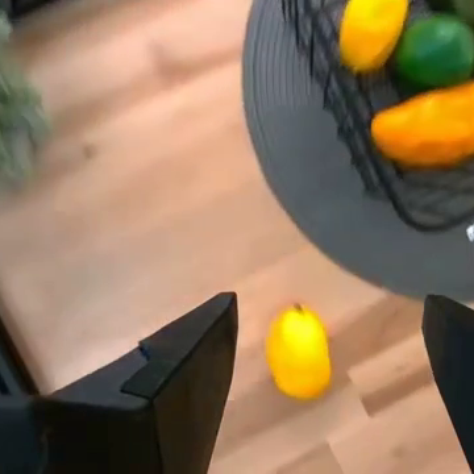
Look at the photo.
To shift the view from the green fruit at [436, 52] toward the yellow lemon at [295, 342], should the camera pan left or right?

left

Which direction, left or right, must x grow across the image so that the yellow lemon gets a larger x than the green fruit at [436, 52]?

left

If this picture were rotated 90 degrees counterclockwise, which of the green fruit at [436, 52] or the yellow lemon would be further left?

the green fruit

